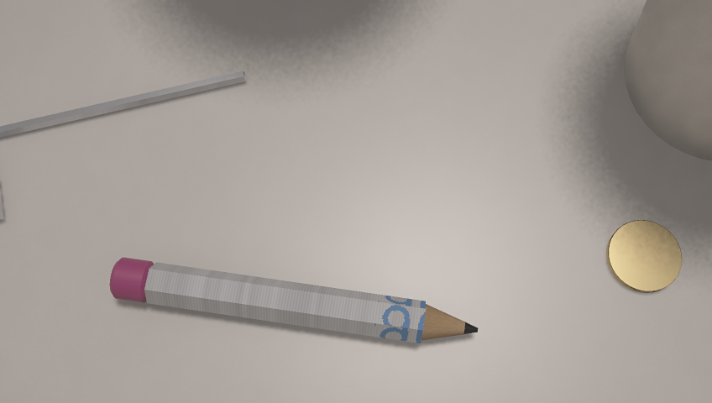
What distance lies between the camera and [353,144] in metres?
0.210

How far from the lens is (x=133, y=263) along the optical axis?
0.630ft

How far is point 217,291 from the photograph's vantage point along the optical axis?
0.621 ft

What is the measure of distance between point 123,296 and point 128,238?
1.8cm

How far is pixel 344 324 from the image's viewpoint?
0.188 m

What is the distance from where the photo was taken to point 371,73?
21.6 centimetres

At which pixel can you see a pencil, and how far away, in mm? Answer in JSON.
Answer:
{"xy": [282, 301], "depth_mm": 188}

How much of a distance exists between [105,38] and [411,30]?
0.087 meters

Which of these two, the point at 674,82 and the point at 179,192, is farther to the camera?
the point at 179,192

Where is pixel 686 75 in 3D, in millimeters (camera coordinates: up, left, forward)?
(29, -75, 176)

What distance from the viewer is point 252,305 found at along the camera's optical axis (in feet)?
0.617

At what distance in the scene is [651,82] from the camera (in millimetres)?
195

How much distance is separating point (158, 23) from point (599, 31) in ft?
0.412

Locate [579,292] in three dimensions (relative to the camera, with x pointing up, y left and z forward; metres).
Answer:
(-0.023, -0.057, 0.198)

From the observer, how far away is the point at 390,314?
7.37 inches

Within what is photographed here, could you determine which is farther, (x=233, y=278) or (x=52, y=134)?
(x=52, y=134)

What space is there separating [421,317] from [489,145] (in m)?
0.053

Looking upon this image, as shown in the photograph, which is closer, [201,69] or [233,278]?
[233,278]
